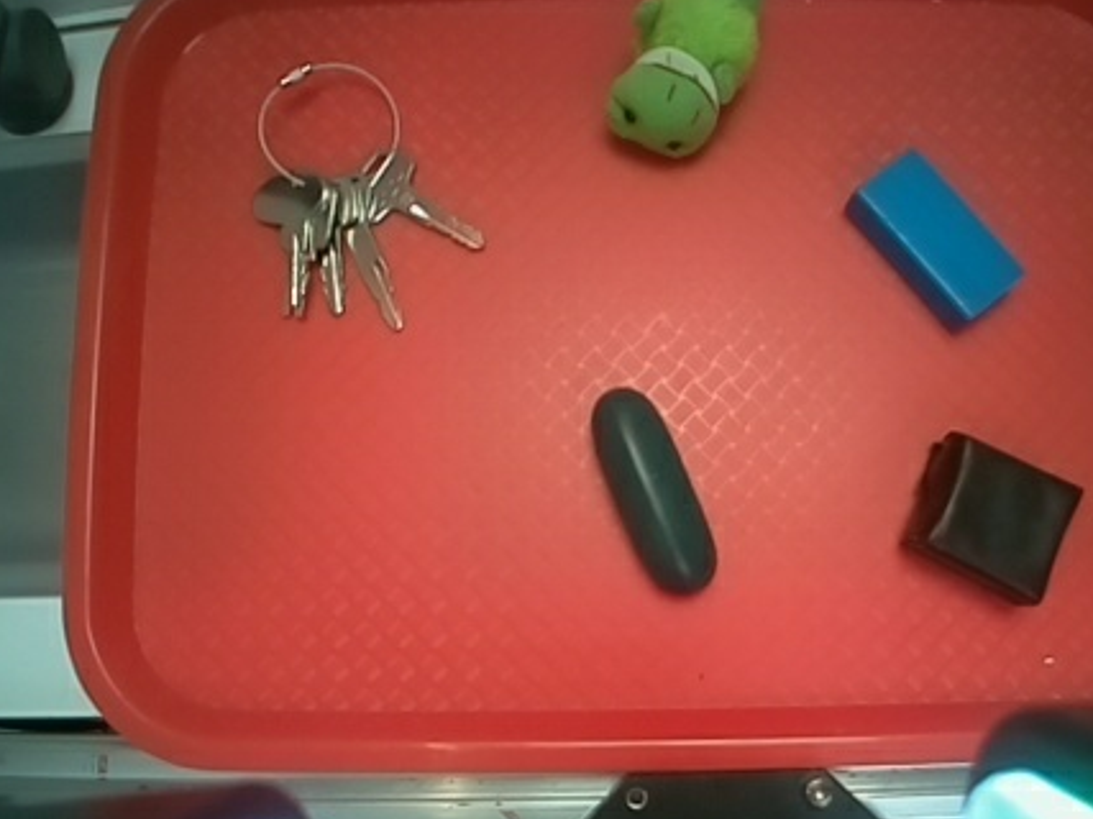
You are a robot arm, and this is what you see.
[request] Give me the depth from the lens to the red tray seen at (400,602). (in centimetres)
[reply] Around 27.8 cm.
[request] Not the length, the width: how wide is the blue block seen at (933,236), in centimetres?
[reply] I'd put it at 3.3 cm.
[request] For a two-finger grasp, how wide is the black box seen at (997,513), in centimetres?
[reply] 4.7 cm or so.
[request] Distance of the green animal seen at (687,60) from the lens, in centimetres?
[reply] That's 26.8 cm.
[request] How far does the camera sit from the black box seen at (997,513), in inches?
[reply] That's 10.2 in.
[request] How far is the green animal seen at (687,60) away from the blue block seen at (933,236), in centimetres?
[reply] My estimate is 9.9 cm.
